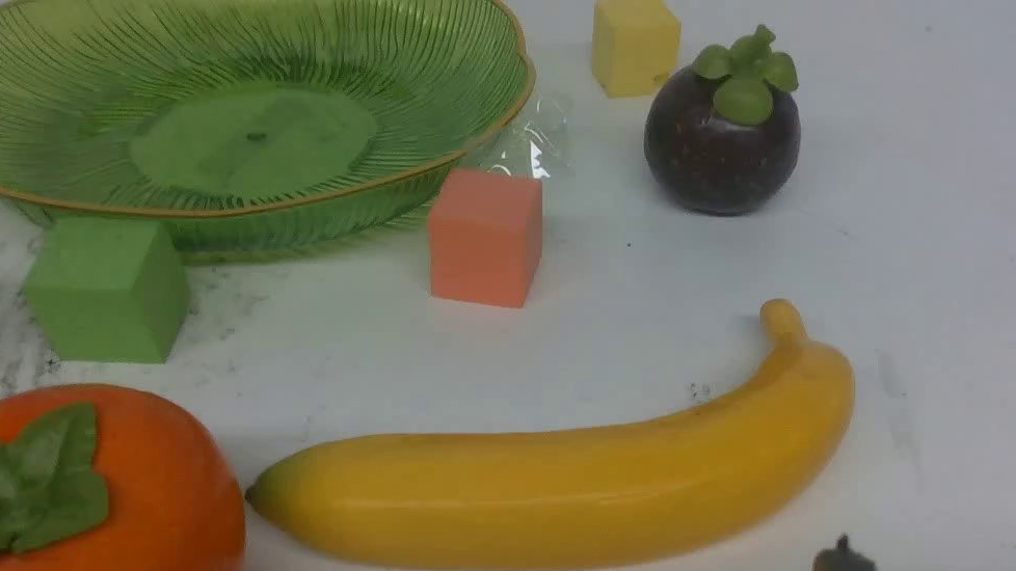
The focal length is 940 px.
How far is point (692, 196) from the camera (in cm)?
39.7
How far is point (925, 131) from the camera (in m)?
0.468
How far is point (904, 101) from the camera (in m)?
0.489
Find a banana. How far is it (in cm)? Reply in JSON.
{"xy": [559, 484], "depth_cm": 25.5}
